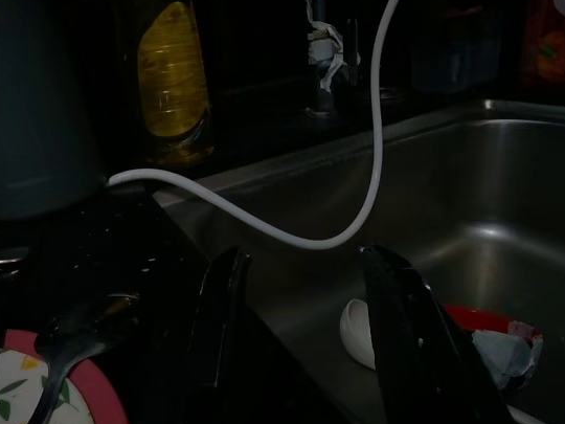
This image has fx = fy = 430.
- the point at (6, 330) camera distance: 19.5 cm.
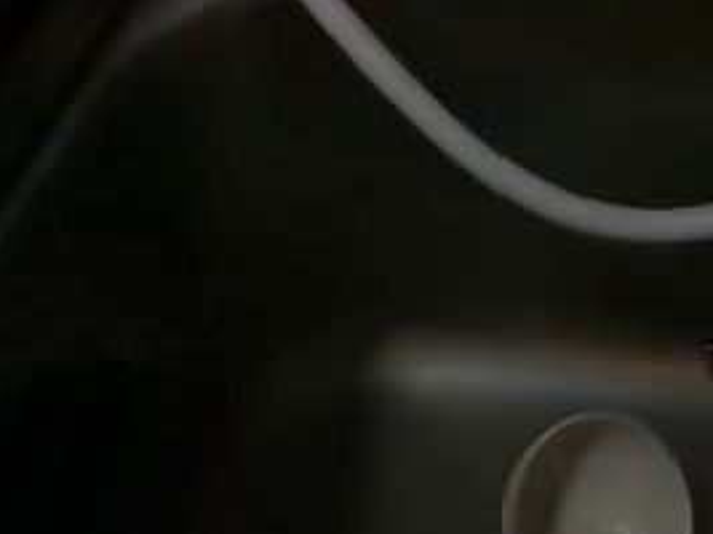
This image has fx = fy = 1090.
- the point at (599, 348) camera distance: 42.2 cm.
